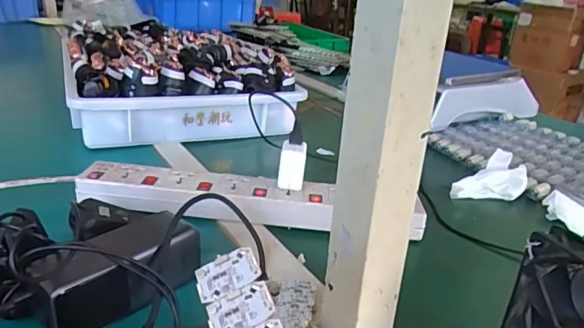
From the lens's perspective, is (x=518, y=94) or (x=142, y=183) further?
(x=518, y=94)

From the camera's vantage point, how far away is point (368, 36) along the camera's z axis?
10.40 inches

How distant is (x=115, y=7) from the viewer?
2.054 m

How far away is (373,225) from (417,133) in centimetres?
6.4

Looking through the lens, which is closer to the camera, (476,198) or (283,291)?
(283,291)

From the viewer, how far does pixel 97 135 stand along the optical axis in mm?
701

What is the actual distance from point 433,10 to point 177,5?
186.8 cm

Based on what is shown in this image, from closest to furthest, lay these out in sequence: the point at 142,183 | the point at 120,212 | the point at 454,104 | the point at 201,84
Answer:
the point at 120,212 → the point at 142,183 → the point at 201,84 → the point at 454,104

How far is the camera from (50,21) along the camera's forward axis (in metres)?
1.939

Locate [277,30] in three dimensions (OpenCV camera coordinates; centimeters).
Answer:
(-4.8, -44.5, 154.5)

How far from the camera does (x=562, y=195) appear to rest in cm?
61.3

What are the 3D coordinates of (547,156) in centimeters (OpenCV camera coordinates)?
(40.2, -1.2, 72.8)

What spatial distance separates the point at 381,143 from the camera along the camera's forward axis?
27.1 cm

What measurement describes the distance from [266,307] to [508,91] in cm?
84.0

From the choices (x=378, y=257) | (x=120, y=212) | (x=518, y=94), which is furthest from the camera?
(x=518, y=94)

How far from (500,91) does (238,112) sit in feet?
1.661

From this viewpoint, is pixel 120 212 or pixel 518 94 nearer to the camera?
pixel 120 212

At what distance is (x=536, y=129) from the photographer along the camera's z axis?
834 millimetres

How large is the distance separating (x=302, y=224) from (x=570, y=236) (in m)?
0.270

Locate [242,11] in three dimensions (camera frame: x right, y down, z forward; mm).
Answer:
(-216, -672, 2040)

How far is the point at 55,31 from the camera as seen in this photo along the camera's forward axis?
194.4 cm

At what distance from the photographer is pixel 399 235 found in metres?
0.312

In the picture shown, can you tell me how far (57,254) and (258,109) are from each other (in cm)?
44.6
